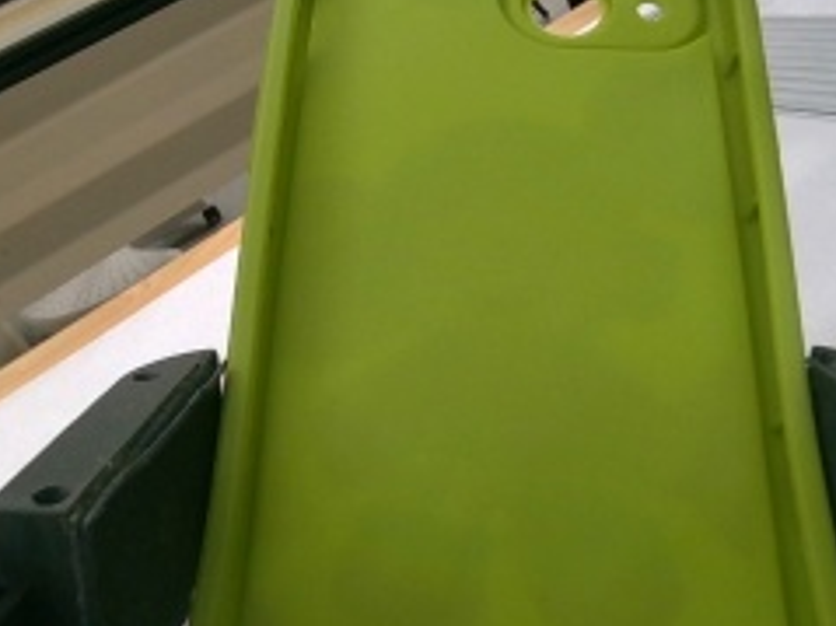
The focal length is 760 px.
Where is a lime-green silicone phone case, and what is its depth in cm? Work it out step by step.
Location: (519, 585)
Endpoints: (232, 349), (802, 349)
Apparent span = 802 − 232 = 570 px
Physical span ≈ 6.7 cm
Depth = focal length × physical span ÷ apparent span = 760 × 6.7 ÷ 570 = 8.9 cm
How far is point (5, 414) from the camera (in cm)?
38.8
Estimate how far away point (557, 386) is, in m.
0.093
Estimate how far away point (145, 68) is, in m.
1.319
